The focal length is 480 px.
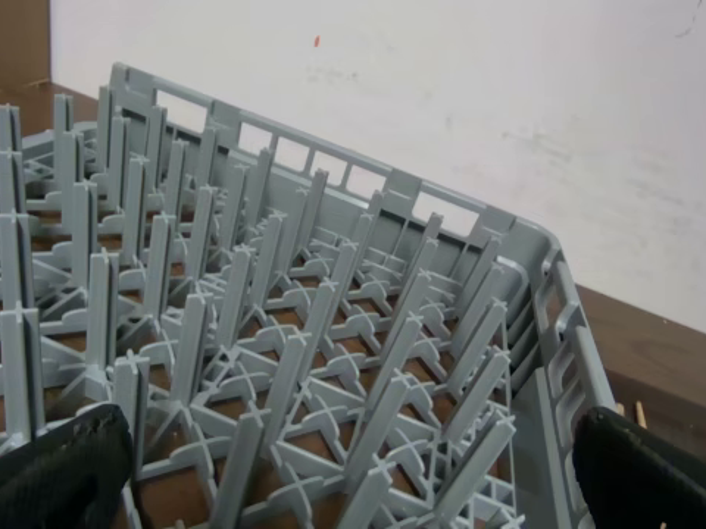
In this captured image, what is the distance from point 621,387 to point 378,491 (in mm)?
339

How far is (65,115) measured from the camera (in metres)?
0.383

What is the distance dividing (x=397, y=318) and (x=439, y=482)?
133mm

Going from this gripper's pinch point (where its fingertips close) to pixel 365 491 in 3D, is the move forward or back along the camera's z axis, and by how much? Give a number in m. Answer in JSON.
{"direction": "forward", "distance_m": 0.088}

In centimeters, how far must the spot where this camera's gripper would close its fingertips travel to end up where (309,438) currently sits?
20.2

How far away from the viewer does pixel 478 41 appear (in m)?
0.517

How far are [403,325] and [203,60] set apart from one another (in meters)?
0.477

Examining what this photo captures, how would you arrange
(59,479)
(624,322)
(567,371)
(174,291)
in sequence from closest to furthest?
(59,479) → (567,371) → (174,291) → (624,322)

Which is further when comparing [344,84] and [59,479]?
[344,84]

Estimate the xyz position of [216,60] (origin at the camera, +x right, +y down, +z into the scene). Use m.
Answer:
(-0.168, -0.251, 0.584)

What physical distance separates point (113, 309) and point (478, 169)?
17.63 inches

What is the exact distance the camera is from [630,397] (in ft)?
1.378

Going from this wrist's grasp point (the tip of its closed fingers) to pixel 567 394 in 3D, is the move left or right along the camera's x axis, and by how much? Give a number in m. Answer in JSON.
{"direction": "right", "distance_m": 0.128}

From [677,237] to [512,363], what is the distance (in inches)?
12.73

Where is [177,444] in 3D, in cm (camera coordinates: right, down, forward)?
(-9.4, 9.7, 25.4)

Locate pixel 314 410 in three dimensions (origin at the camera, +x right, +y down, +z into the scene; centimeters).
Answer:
(-2.4, 9.0, 29.4)

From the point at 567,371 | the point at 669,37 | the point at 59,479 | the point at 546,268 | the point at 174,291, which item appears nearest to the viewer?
the point at 59,479

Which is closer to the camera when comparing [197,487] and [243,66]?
[197,487]

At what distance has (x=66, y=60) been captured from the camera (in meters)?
0.626

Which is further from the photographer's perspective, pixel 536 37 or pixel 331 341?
pixel 536 37

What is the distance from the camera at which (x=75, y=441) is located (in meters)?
0.081

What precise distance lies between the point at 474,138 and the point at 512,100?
0.057m

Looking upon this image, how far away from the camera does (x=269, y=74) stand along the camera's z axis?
1.893ft

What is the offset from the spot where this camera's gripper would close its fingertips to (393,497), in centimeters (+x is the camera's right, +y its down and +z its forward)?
(2.4, 9.4, 16.6)

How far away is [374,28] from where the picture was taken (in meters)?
0.532

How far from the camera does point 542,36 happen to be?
50.2cm

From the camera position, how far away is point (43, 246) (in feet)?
1.160
